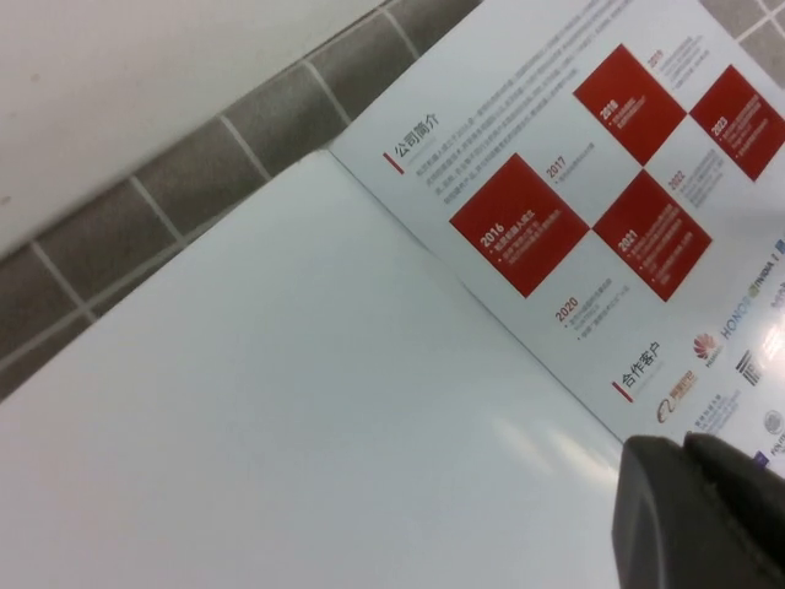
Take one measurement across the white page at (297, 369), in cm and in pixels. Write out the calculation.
True size ≈ 21.6 cm
Edge pixels: (42, 369), (543, 369)
Size in the image = 543 − 42 = 501 px
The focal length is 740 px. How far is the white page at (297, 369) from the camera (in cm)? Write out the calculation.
Distance = focal length × true size ÷ size in the image = 740 × 21.6 ÷ 501 = 31.9 cm
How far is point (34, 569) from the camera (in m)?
0.267
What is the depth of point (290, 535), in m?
0.293
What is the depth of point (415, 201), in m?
0.361
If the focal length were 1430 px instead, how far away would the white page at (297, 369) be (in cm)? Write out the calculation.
Distance = focal length × true size ÷ size in the image = 1430 × 21.6 ÷ 501 = 61.7 cm
